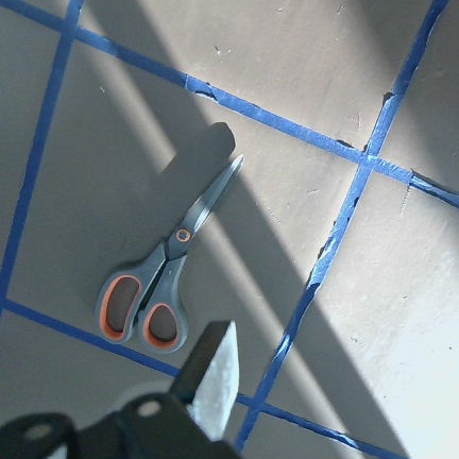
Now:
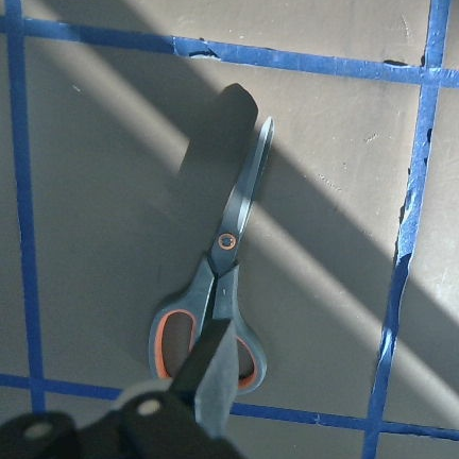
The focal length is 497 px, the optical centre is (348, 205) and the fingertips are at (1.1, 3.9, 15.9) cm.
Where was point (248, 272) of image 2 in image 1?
[192, 262]
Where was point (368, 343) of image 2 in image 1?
[269, 341]
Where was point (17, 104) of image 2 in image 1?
[51, 87]
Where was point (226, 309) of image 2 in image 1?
[167, 286]
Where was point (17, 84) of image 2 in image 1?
[57, 72]
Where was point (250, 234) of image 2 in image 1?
[202, 234]
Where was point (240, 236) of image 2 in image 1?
[194, 234]
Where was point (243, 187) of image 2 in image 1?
[207, 199]
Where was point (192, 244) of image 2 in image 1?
[156, 229]
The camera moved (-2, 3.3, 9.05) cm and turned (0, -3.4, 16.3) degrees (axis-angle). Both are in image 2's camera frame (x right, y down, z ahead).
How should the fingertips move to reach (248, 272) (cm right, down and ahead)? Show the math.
Same point in image 1: (192, 262)
Lens distortion: small
With the camera's turn undone = (192, 262) rotated by (0, 3.4, -16.3) degrees = (245, 298)
Disparity in y = 298 - 272 = 26 px
Pixels from centre = 298 - 205 = 93 px
Depth = (focal length · move down - pixels from centre · move ahead) / disparity = (497 · 3.3 - 93 · 9.05) / 26 = (1640.1 - 841.65) / 26 = 798.45 / 26 = 30.7 cm
Right of the camera = (x - centre x) · depth / focal length = (248 - 348) · 30.7 / 497 = -6.2 cm
Down from the camera = (y - centre y) · depth / focal length = (272 - 205) · 30.7 / 497 = 4.1 cm
Offset = (right, down, depth) - fingertips = (-6.2, 4.1, 30.7) - (1.1, 3.9, 15.9) = (-7.3, 0.2, 14.8) cm
Would the fingertips close on that exact spot? no
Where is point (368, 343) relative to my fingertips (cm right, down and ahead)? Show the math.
Same point in image 1: (269, 341)
Lens distortion: small
With the camera's turn undone = (269, 341) rotated by (0, 3.4, -16.3) degrees = (340, 353)
Disparity in x = 340 - 368 = -28 px
Pixels from centre = 340 - 348 = -8 px
Depth = (focal length · move right - pixels from centre · move ahead) / disparity = (497 · (-2) - (-8) · 9.05) / (-28) = (-994 - (-72.4)) / (-28) = -921.6 / (-28) = 32.9 cm
Right of the camera = (x - centre x) · depth / focal length = (368 - 348) · 32.9 / 497 = 1.3 cm
Down from the camera = (y - centre y) · depth / focal length = (343 - 205) · 32.9 / 497 = 9.1 cm
Offset = (right, down, depth) - fingertips = (1.3, 9.1, 32.9) - (1.1, 3.9, 15.9) = (0.2, 5.2, 17.0) cm
Would the fingertips close on that exact spot? no
